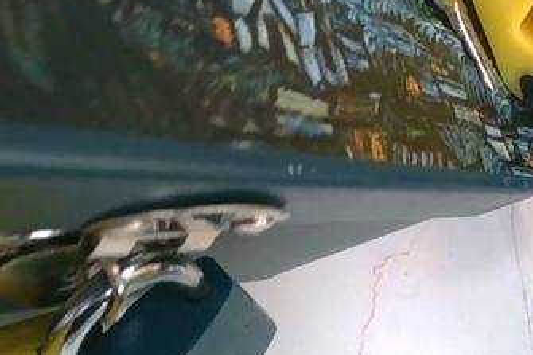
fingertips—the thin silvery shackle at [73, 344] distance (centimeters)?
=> I'd put it at 3.9 centimeters.
